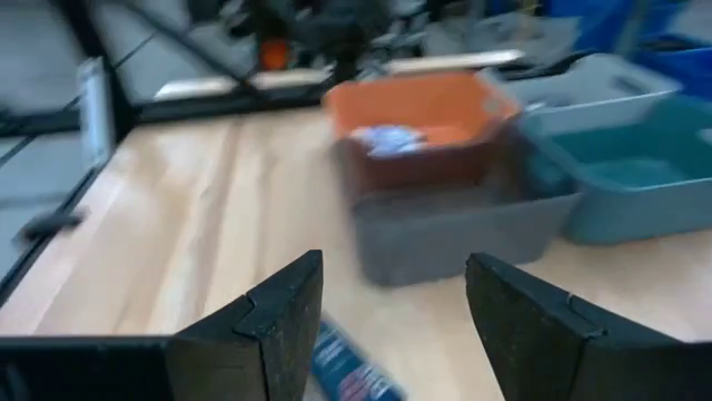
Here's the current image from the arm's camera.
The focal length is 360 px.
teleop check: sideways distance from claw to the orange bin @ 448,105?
11.5 centimetres right.

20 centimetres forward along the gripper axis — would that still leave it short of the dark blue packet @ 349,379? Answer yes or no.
No.

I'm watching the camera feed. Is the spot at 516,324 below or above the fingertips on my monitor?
Below.

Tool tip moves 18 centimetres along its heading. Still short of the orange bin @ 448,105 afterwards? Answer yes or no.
Yes.

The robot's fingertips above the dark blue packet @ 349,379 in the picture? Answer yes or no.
Yes.

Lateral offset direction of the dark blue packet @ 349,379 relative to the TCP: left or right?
Left.

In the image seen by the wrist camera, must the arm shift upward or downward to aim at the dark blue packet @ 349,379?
Down.

